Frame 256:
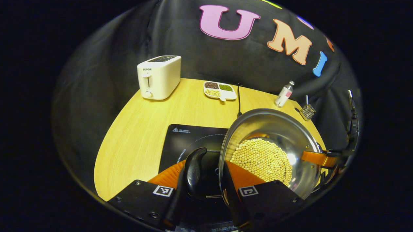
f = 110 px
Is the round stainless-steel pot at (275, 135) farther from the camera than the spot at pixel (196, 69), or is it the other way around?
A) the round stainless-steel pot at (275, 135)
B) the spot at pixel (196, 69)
B
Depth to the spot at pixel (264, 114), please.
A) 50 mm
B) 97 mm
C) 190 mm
C
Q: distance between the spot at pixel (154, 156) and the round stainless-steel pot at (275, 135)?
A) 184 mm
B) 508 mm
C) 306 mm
C
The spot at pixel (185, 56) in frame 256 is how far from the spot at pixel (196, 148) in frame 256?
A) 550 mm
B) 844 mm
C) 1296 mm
A
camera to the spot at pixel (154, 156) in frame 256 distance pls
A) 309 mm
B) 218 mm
B
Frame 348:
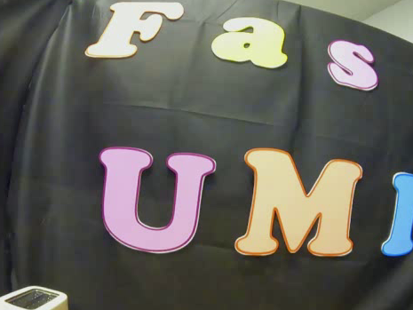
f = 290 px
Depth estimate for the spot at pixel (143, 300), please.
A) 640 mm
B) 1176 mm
A
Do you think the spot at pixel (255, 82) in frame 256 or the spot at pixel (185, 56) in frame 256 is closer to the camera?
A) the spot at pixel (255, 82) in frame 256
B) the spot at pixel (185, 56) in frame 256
B
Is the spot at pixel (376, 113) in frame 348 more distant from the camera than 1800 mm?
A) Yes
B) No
B
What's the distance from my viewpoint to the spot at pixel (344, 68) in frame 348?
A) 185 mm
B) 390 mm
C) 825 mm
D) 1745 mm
C
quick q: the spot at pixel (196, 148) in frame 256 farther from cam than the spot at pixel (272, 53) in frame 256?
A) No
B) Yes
A
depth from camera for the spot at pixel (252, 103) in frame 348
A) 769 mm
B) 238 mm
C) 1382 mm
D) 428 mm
A
